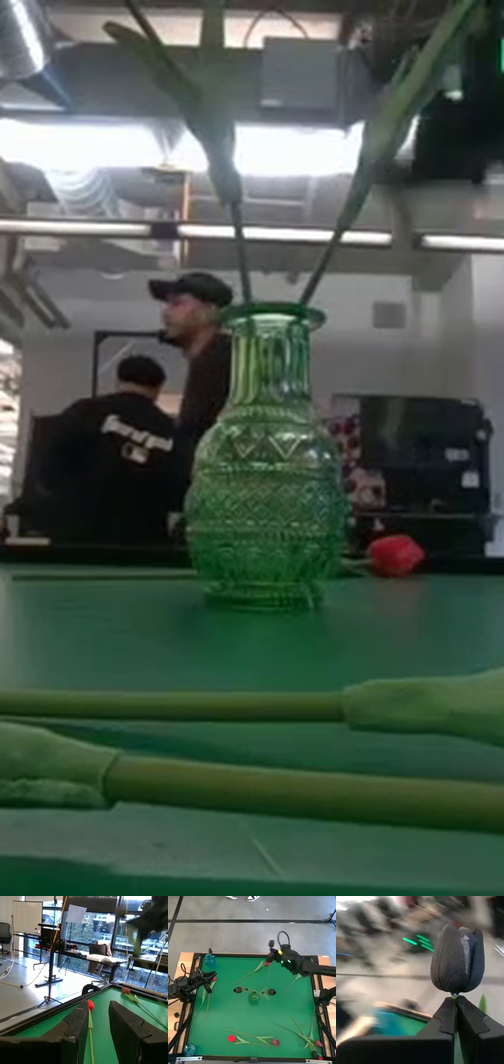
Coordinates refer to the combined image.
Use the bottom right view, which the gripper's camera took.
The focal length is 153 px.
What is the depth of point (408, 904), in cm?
382.8
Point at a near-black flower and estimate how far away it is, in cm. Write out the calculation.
Location: (457, 952)
Edges: (453, 992), (464, 928)
Apparent span = √((464 − 453)² + (992 − 928)²) = 65 px
Physical span ≈ 4.5 cm
Depth = focal length × physical span / apparent span = 153 × 4.5 / 65 = 10.6 cm
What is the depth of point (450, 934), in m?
0.100
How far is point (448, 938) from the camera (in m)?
0.100
